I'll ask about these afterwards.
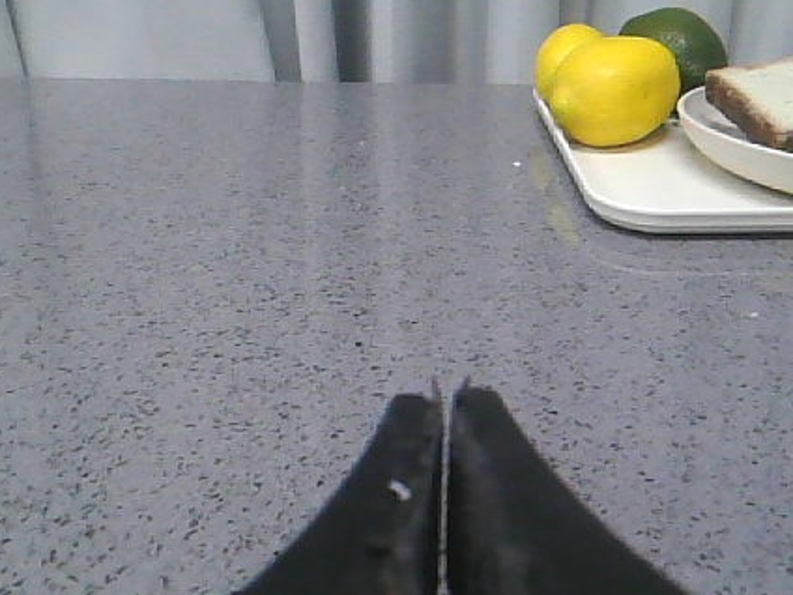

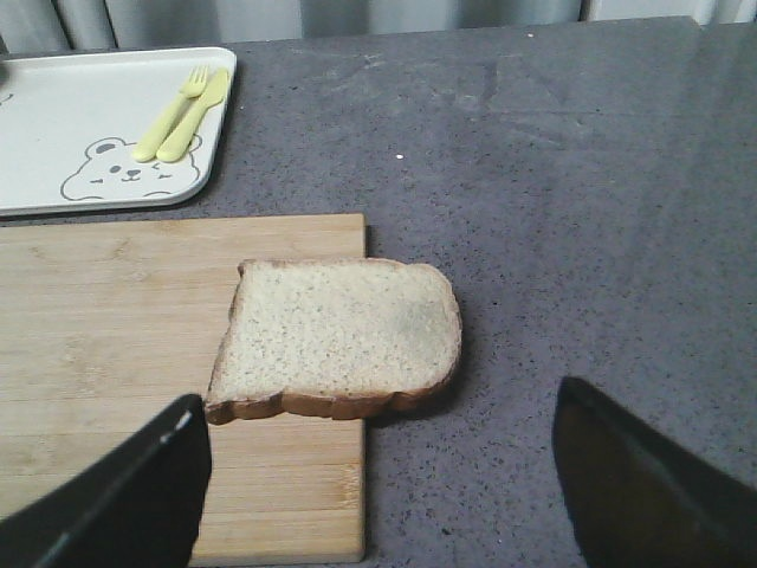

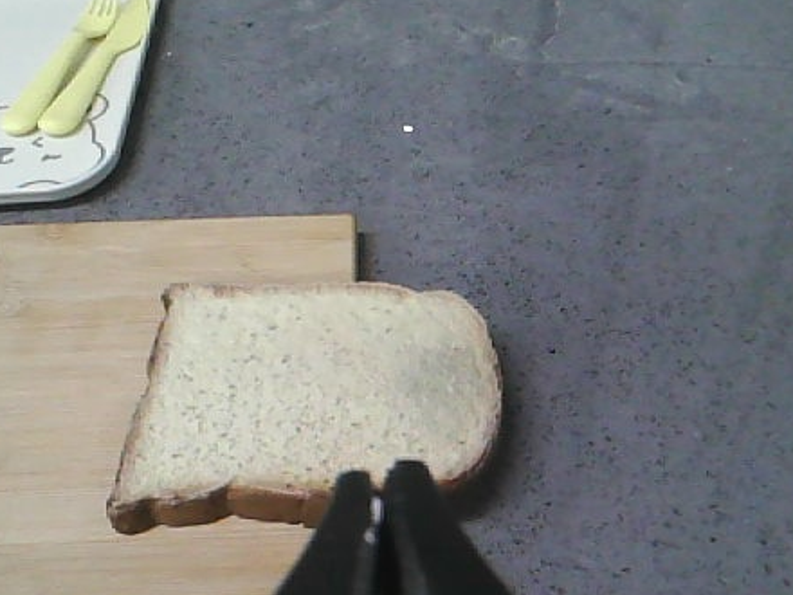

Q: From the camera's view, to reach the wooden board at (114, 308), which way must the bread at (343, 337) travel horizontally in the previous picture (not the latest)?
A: Left
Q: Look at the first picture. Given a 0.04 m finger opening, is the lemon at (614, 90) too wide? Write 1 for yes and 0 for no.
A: 1
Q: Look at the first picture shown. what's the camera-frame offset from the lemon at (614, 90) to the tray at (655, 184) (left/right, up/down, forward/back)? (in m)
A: 0.016 m right, 0.054 m down and 0.029 m back
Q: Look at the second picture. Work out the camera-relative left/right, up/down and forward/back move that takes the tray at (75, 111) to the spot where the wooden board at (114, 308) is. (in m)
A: 0.128 m right, 0.181 m down and 0.204 m back
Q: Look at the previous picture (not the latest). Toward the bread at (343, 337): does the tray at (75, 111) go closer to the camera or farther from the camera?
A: Closer
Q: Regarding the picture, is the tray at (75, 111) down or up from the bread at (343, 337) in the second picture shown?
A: Up
